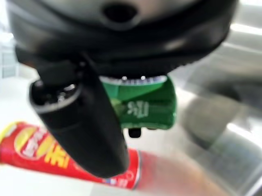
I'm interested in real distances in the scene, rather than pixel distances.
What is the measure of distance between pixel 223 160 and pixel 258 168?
25 millimetres

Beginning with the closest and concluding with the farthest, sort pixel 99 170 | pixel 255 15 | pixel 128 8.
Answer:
1. pixel 128 8
2. pixel 99 170
3. pixel 255 15

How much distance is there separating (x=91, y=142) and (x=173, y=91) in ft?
0.211

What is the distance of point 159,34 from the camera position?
0.046m

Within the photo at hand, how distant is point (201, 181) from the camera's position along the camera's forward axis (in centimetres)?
12.9

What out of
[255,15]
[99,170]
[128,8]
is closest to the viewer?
[128,8]

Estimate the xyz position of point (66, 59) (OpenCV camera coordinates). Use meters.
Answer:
(-0.027, -0.018, 0.052)

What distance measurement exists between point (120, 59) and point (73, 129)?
37 mm

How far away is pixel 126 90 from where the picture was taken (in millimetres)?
91

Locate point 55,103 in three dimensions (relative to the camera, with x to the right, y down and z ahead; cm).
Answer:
(-3.1, 0.0, 5.1)

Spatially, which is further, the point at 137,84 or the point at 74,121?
the point at 137,84

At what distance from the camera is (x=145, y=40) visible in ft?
0.152

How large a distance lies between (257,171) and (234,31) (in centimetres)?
14.0

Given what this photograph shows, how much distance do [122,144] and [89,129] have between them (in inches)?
1.02

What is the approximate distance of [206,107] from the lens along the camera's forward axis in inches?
5.41

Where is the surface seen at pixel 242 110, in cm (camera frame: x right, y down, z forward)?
(9.5, 0.7, 10.4)

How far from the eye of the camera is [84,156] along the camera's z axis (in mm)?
64

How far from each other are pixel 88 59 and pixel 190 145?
14.9cm

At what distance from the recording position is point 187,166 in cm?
14.7

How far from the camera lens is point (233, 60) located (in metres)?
0.128

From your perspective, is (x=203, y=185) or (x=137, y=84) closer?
(x=137, y=84)

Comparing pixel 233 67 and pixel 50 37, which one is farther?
pixel 233 67

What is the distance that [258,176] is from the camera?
0.087 m
